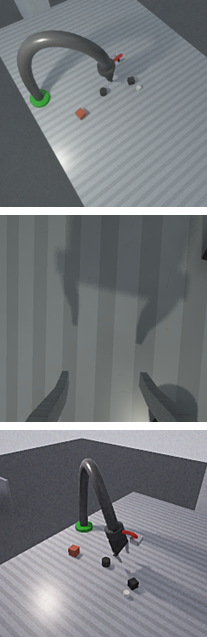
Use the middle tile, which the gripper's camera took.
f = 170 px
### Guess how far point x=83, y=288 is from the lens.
0.151 m

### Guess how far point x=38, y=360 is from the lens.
0.166 m

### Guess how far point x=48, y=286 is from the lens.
0.157 m

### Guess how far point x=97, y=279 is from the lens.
0.148 m

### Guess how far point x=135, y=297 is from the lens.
0.144 m

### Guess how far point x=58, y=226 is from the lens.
0.149 m

